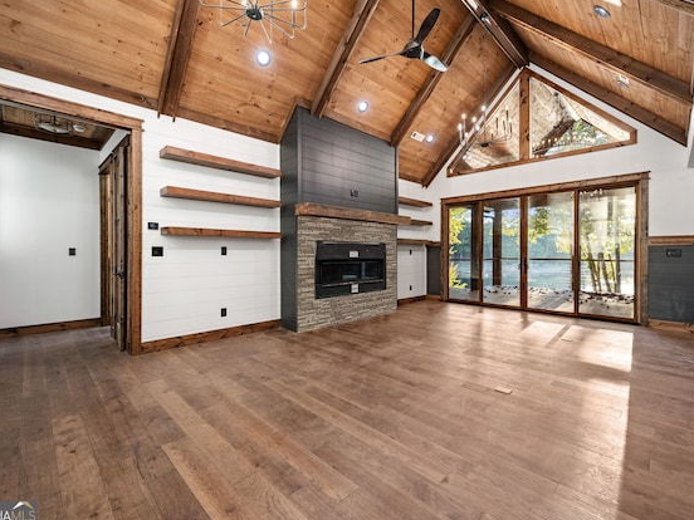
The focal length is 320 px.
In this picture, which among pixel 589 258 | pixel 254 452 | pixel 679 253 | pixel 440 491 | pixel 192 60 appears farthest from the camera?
pixel 589 258

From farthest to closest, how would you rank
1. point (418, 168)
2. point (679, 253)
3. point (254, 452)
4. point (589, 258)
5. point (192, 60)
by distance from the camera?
point (418, 168), point (589, 258), point (679, 253), point (192, 60), point (254, 452)

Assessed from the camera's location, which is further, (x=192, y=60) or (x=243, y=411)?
(x=192, y=60)

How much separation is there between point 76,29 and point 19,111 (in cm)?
198

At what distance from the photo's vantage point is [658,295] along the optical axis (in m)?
4.97

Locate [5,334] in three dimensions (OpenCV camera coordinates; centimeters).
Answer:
(-476, 104, 474)

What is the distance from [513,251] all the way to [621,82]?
3.30 metres

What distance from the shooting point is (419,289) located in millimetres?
8135

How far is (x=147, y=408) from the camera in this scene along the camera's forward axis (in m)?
2.57

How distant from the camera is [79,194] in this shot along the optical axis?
5.35 meters

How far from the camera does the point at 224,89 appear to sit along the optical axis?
4.38 m

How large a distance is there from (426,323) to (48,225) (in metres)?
6.08

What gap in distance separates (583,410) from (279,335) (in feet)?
11.9

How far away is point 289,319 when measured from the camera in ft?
16.6

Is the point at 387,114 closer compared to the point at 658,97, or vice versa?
the point at 658,97

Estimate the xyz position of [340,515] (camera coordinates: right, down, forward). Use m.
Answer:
(-0.03, 1.16, 1.47)

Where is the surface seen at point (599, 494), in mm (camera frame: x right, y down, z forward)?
(1241, 1151, 1545)

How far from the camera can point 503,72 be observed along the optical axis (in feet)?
21.9

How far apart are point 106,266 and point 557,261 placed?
318 inches

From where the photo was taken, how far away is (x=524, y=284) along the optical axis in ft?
21.4

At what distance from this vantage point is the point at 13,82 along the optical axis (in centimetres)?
331

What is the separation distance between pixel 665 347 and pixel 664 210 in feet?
7.86
